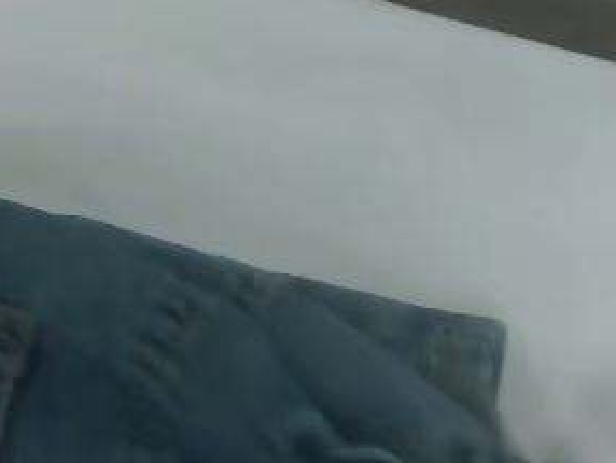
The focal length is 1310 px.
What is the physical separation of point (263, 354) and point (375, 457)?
5.0 cm

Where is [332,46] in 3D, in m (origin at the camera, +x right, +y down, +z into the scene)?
(0.009, -0.066, 0.469)

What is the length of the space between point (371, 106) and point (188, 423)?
0.129 meters

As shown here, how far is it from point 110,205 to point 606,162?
17.1 cm

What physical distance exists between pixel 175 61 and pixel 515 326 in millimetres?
154

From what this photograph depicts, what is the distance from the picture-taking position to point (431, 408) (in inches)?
16.80

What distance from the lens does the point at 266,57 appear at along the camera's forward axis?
1.545 ft

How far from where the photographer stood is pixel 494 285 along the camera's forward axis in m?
0.442

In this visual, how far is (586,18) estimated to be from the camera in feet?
1.676

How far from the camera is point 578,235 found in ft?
1.452

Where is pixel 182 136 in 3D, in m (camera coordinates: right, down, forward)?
(-0.045, -0.034, 0.467)

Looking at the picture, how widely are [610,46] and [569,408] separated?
0.502 feet

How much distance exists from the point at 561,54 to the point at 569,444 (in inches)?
5.25

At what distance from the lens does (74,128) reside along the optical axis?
1.551ft

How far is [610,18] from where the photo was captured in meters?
0.509

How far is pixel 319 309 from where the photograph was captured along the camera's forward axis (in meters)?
0.443

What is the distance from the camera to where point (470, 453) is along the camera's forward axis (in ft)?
1.384

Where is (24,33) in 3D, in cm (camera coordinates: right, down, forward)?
(-10.5, -7.4, 48.4)
